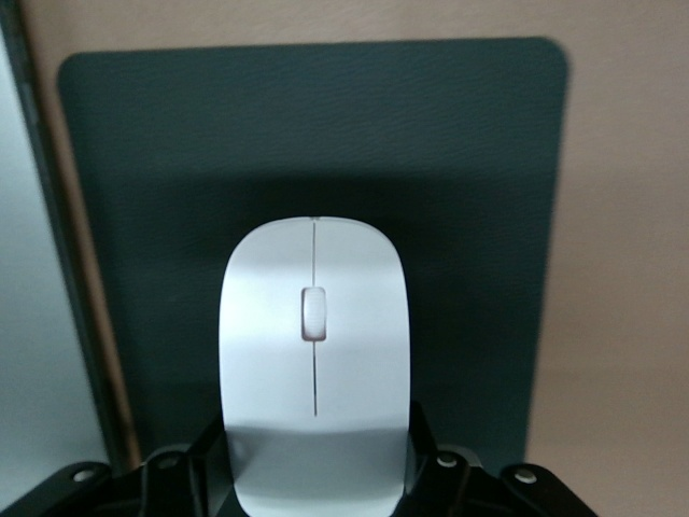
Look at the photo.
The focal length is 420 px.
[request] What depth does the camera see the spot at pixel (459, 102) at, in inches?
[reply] About 5 in.
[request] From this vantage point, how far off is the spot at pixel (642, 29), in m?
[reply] About 0.13 m.
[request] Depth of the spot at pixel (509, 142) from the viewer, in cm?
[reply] About 14 cm.
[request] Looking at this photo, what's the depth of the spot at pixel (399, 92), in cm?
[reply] About 13 cm.
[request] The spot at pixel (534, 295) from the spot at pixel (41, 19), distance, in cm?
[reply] About 19 cm.
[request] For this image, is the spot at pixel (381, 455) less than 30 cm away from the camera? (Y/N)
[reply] Y.
